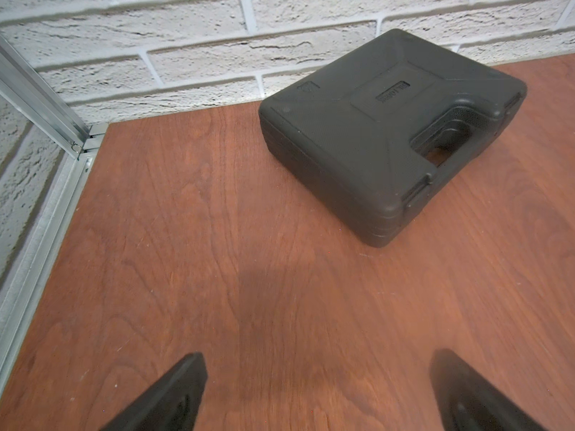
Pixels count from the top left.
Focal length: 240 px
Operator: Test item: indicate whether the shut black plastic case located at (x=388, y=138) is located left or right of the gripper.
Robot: right
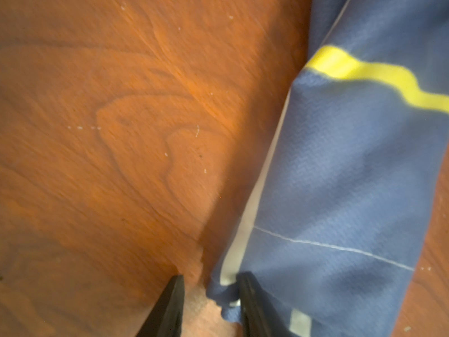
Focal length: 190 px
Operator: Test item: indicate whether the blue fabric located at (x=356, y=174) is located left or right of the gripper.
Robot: right
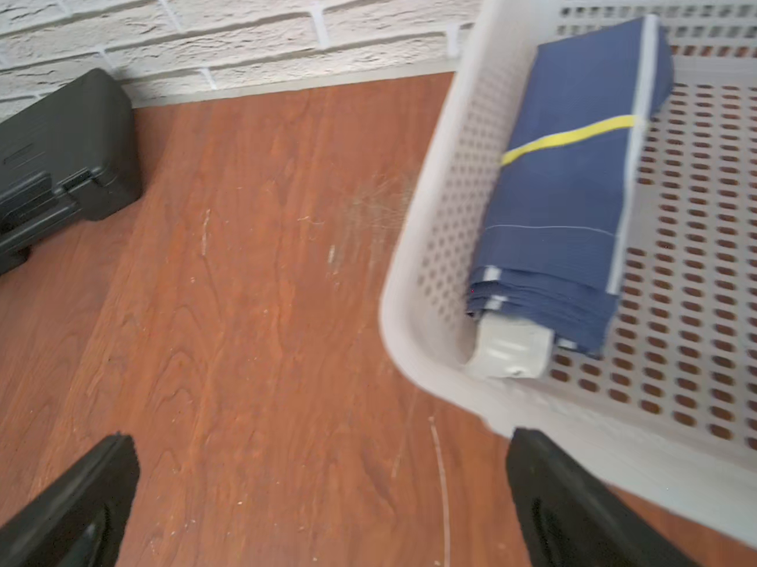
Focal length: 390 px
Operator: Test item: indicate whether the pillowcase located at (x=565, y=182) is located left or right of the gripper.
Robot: right
